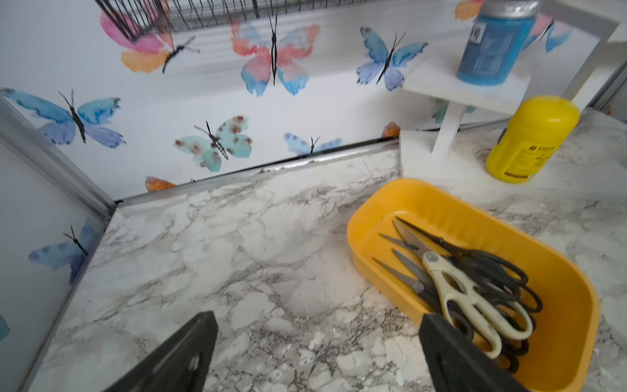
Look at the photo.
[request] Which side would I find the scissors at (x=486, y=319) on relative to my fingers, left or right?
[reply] Right
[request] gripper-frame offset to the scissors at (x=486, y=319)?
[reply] Right: 185 millimeters, down: 128 millimeters and forward: 96 millimeters
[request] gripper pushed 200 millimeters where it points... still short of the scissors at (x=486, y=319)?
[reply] No
